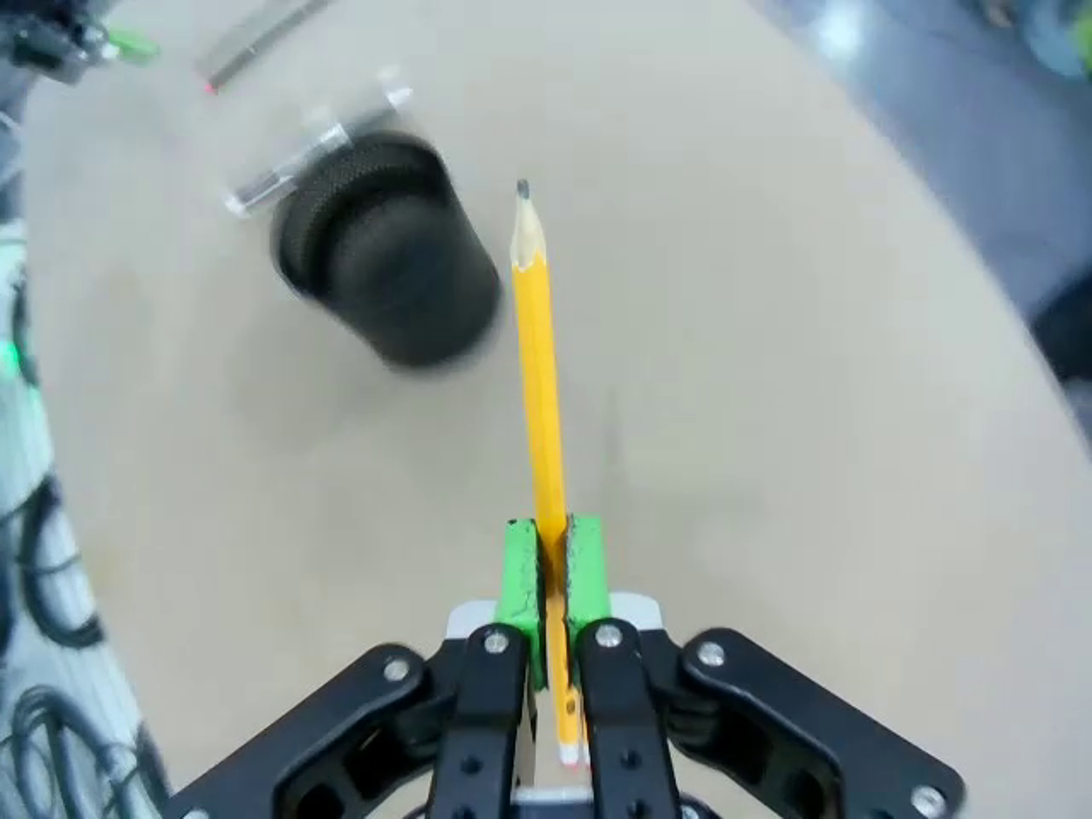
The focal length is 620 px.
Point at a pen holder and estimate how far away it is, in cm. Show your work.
Location: (388, 222)
Endpoints: (309, 297), (466, 218)
Size in the image = sqrt((466 - 309)^2 + (297 - 218)^2) = 176 px
Real size ≈ 7.6 cm
Depth = focal length * real size / size in the image = 620 * 7.6 / 176 = 26.8 cm
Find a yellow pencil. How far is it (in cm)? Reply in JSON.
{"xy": [548, 504], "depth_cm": 14.2}
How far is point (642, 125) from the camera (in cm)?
33.9
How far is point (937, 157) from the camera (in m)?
1.204
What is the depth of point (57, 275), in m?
0.382
